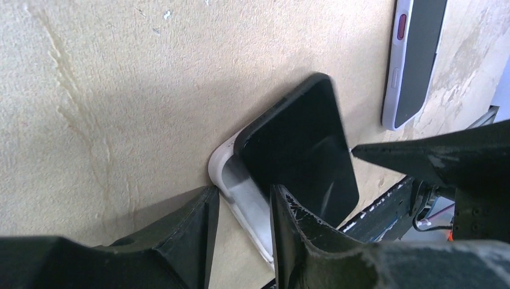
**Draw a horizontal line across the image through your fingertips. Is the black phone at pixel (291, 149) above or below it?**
In the image, the black phone at pixel (291, 149) is above the fingertips.

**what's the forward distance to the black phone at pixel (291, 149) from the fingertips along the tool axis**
Approximately 2.1 centimeters.

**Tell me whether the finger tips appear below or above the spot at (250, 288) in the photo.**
The finger tips appear above the spot at (250, 288) in the photo.

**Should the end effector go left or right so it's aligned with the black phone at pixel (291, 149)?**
Right, judging by the image.

